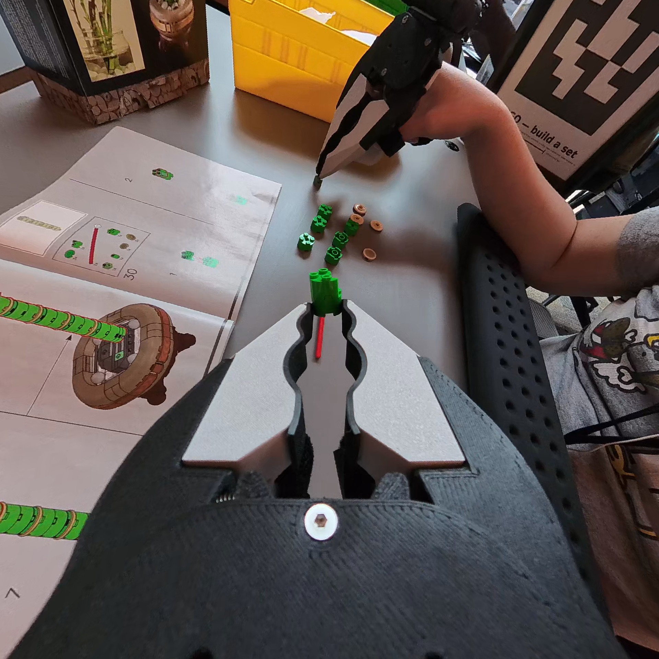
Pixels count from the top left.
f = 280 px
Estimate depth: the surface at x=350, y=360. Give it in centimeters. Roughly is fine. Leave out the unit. 11
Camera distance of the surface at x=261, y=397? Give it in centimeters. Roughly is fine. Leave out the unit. 8
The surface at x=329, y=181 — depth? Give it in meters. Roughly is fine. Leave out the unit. 0.36
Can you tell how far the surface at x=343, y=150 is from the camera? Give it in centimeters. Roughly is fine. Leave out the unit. 30
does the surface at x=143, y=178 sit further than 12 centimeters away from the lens Yes
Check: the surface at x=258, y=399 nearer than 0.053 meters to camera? No
